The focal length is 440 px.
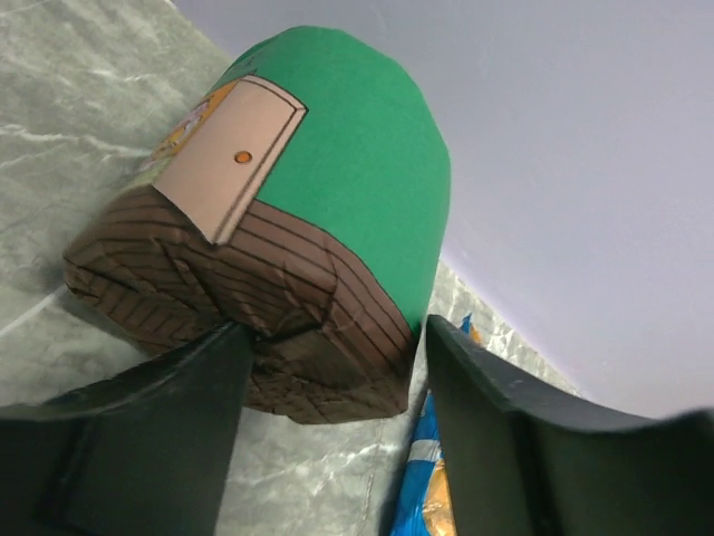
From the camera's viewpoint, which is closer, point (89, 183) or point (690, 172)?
point (89, 183)

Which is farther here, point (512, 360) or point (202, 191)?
point (512, 360)

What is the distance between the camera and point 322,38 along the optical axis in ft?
0.46

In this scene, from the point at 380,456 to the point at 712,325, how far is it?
326 millimetres

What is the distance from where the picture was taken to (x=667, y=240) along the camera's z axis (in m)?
0.30

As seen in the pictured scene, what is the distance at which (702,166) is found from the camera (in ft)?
0.81

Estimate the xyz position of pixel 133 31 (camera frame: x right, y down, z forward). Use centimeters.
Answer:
(-10.4, -11.1, 20.2)

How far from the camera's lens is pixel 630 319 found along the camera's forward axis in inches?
15.71

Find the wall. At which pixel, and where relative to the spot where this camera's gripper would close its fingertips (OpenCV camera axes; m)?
(580, 168), offset (0.144, -0.081, 0.117)

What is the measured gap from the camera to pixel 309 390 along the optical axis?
147mm

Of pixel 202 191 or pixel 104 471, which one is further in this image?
pixel 202 191

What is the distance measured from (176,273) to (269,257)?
28 millimetres

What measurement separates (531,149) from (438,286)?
0.427 feet

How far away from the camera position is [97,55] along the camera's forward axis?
0.19 meters

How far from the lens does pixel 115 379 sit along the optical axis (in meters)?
0.09

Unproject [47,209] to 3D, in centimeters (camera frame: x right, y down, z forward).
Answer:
(-11.5, -2.3, 16.1)

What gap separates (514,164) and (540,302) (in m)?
0.18

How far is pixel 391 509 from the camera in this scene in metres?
0.26
